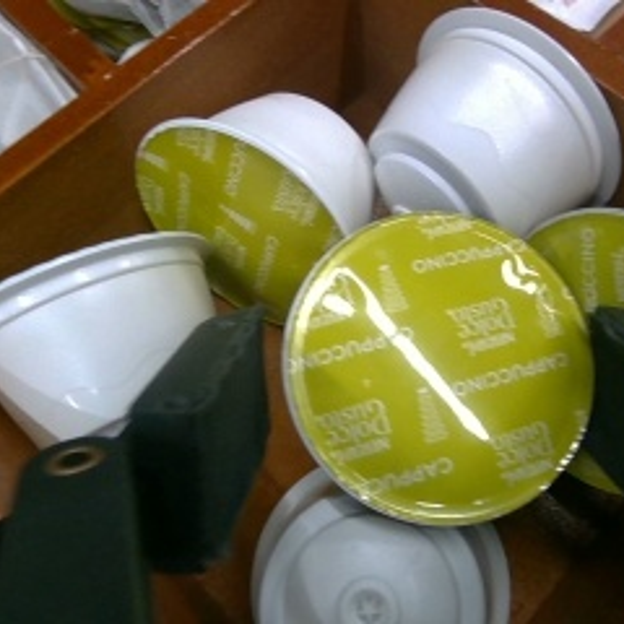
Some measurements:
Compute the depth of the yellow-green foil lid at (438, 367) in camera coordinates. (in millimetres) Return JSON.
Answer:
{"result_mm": 88}
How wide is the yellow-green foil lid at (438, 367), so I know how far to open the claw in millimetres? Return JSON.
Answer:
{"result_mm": 46}
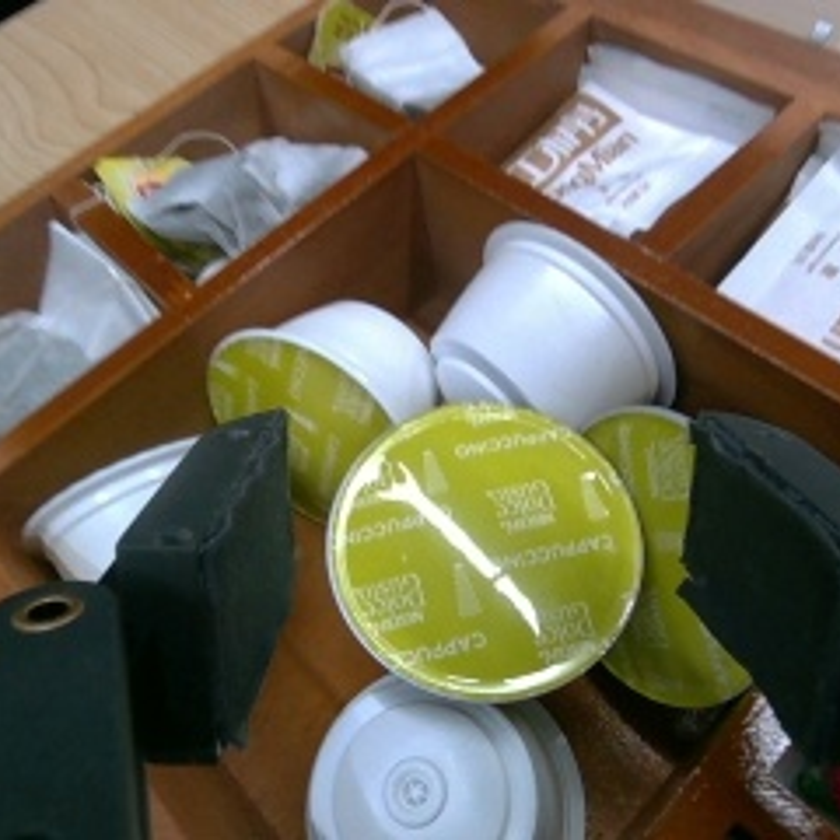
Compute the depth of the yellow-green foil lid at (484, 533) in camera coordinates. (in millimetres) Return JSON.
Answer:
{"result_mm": 127}
